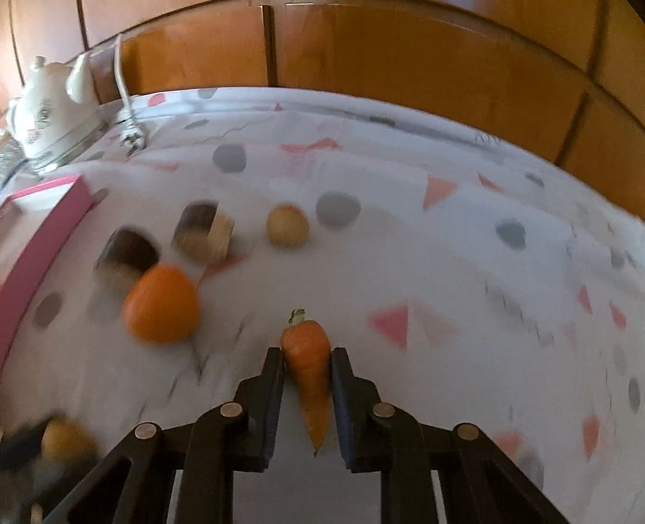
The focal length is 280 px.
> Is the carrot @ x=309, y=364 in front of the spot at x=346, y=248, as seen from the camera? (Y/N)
Y
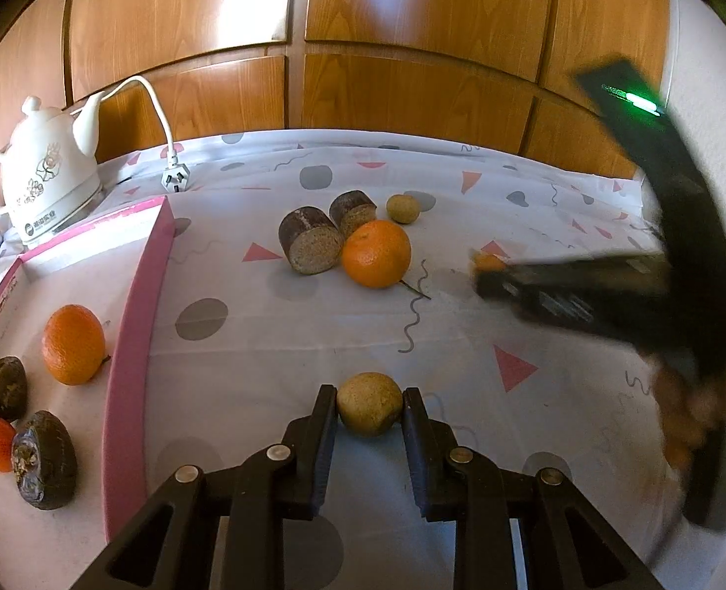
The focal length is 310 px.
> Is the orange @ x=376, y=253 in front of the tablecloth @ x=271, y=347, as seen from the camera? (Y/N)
N
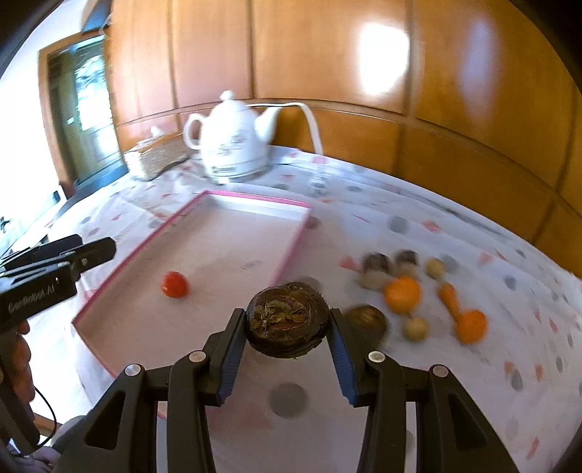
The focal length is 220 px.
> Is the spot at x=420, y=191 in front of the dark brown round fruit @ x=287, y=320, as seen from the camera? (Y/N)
N
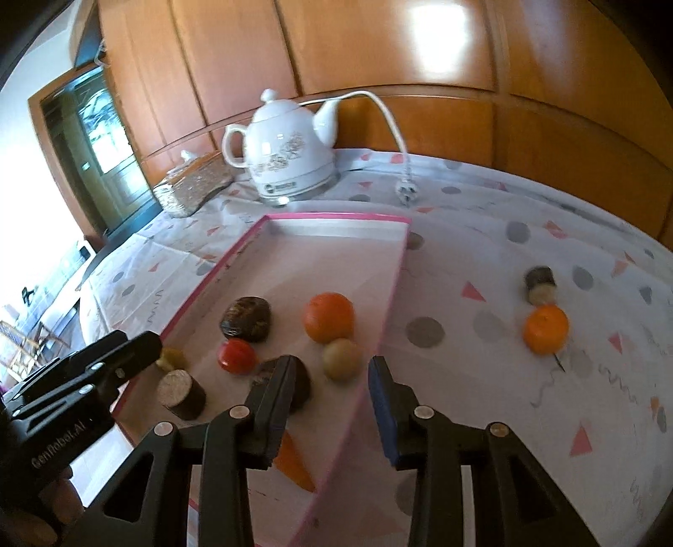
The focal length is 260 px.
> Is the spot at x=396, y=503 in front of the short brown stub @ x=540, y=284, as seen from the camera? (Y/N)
Y
